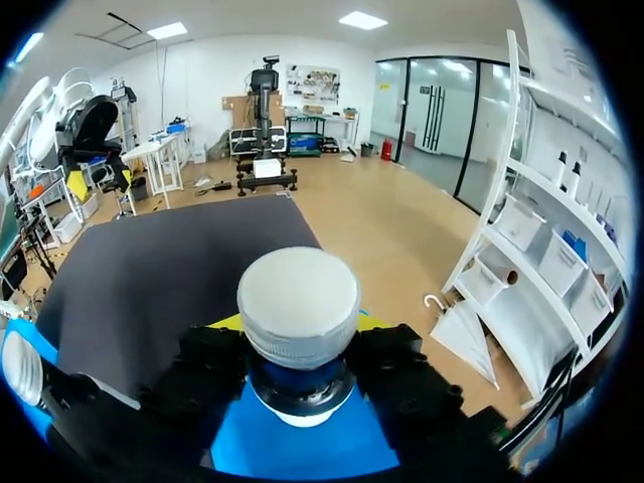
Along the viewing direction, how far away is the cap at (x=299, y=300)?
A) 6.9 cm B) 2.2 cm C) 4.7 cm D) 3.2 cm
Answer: A
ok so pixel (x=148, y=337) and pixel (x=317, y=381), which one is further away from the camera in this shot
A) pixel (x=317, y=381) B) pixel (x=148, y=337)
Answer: B
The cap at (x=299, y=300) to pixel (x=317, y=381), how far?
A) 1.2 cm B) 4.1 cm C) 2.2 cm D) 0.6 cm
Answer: B
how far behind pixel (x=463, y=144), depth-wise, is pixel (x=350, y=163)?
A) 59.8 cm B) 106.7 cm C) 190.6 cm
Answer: B
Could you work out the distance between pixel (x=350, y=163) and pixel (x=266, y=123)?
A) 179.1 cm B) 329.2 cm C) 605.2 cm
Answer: A
